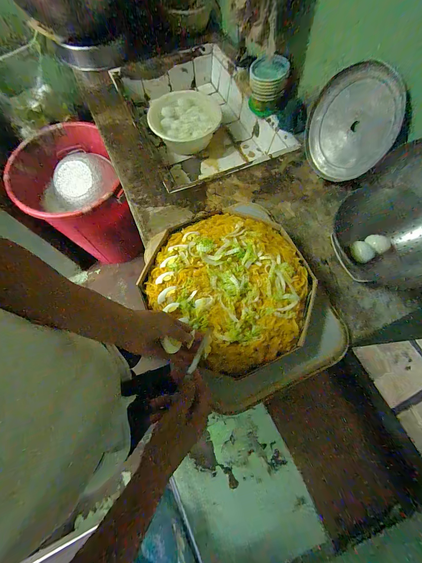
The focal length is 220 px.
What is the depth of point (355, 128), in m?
0.567
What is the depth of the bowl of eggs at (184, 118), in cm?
80.0
